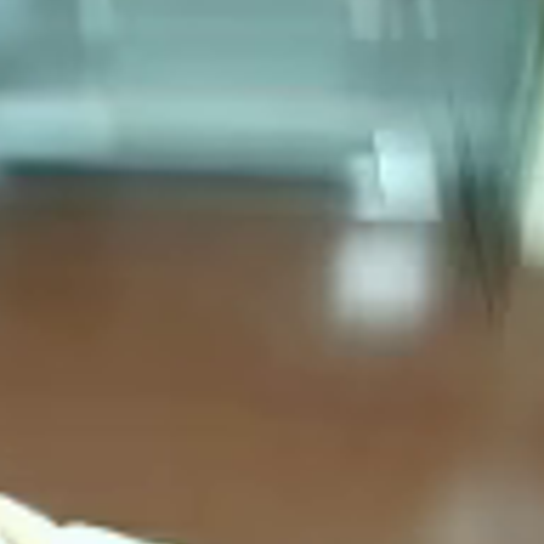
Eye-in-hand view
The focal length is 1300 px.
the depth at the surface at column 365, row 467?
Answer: 105.1 centimetres
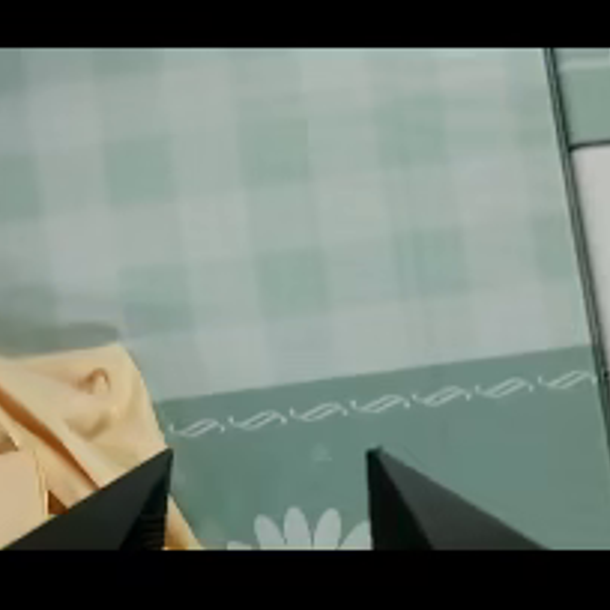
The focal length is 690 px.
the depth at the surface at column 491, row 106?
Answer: 40.4 centimetres
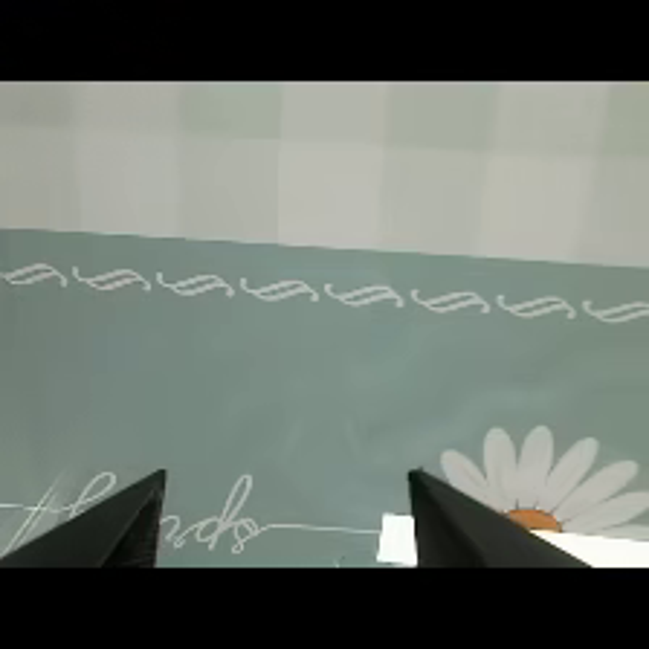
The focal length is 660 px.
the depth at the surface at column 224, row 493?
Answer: 32.5 centimetres
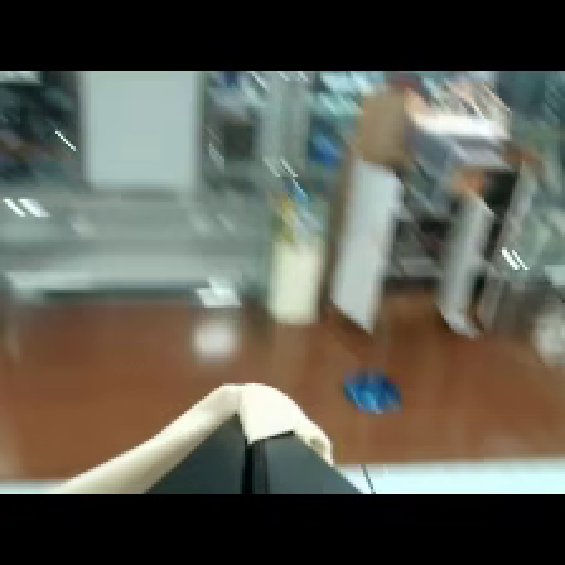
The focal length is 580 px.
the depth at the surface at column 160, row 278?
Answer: 145.6 centimetres
